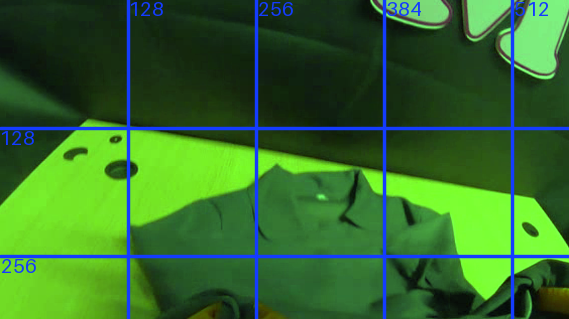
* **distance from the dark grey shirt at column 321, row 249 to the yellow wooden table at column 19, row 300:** 14.7 in
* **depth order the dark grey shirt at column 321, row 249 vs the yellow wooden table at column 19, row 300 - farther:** the dark grey shirt
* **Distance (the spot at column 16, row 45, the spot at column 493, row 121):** 32.5 in
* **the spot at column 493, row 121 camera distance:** 18.8 in
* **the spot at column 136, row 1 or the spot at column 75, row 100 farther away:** the spot at column 75, row 100
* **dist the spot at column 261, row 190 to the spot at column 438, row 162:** 13.7 in
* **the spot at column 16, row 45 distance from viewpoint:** 14.5 in
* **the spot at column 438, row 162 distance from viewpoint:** 22.6 in
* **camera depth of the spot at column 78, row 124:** 21.6 in
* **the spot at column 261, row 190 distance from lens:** 19.0 in
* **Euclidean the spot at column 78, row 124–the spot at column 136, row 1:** 13.5 in
